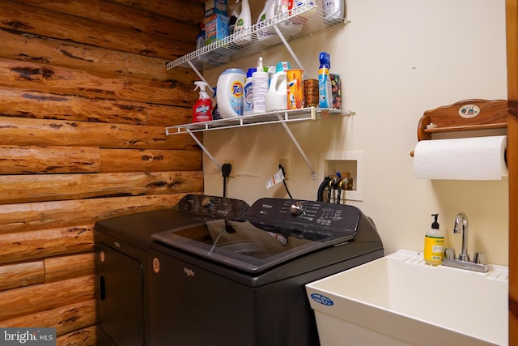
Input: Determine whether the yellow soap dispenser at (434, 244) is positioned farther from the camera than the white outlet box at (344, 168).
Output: No.
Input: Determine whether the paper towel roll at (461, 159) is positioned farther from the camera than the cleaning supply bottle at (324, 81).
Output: No.
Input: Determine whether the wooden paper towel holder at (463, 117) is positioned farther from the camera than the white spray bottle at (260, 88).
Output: No.
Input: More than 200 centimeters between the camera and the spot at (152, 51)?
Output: Yes.
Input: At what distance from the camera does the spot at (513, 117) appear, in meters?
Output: 1.05 meters.
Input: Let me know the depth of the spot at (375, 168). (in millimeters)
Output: 1927 millimeters.
